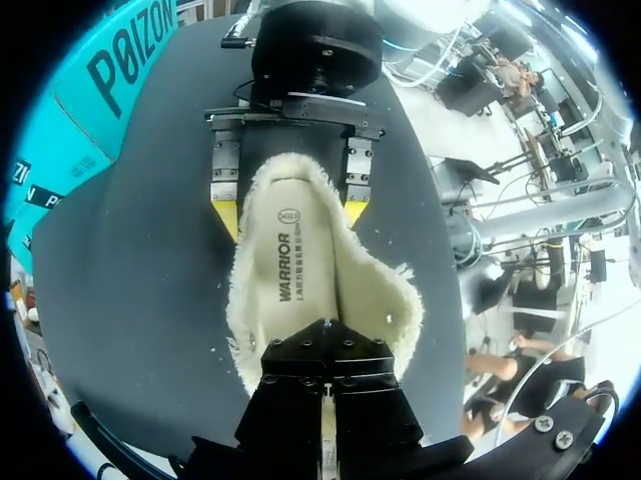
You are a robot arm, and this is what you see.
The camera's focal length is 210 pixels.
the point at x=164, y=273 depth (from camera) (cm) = 15
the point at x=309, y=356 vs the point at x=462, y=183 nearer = point at x=309, y=356
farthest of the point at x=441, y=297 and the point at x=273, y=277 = point at x=441, y=297
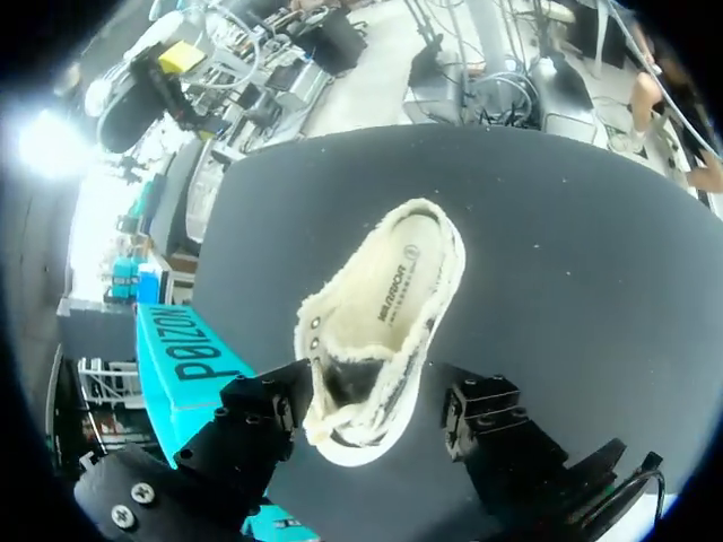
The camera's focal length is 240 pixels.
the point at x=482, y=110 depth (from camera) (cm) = 69
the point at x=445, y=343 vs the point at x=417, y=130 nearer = point at x=445, y=343
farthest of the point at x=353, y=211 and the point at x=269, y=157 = point at x=269, y=157
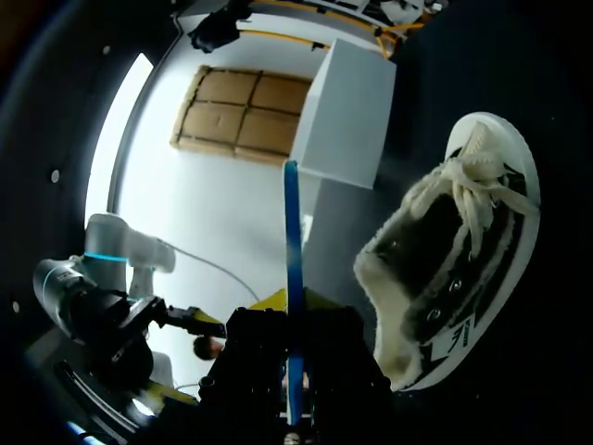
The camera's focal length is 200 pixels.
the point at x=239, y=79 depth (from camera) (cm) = 129
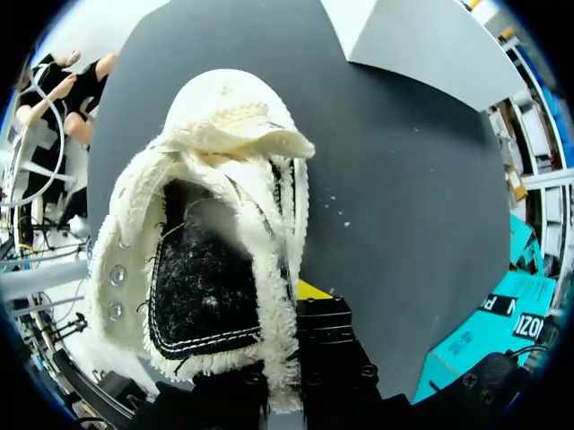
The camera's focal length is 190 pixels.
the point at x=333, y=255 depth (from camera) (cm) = 15
